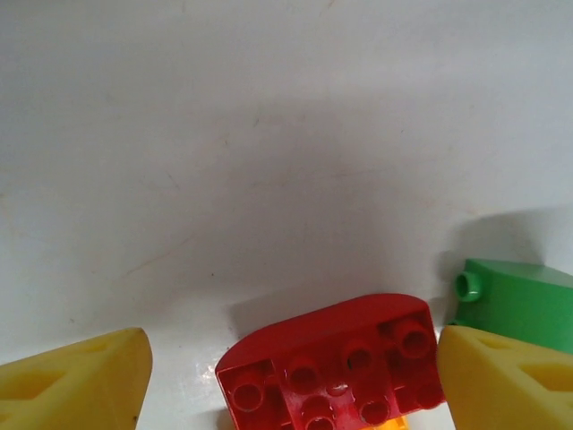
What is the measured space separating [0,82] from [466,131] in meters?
0.143

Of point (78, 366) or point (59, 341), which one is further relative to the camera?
point (59, 341)

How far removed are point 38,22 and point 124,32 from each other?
24mm

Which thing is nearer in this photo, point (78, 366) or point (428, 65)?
point (78, 366)

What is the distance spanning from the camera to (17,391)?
0.226 ft

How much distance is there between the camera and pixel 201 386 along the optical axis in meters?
0.117

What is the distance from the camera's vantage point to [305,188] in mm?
111

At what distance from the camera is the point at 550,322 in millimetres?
91

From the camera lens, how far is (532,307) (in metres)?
0.092

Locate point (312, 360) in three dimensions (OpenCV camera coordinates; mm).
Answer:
(7, 40, 97)

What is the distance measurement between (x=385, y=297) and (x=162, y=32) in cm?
10.6

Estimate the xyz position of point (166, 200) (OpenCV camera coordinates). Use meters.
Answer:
(-0.037, -0.004, 0.110)

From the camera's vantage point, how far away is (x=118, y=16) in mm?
102

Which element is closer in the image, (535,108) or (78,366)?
(78,366)

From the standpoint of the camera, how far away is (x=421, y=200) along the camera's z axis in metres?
0.114

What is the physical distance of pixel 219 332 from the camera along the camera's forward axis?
11.5 centimetres

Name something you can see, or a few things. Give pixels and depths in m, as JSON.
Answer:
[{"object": "green brick", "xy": [523, 300], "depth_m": 0.094}, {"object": "red brick", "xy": [332, 368], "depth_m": 0.097}]

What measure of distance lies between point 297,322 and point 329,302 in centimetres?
1.2
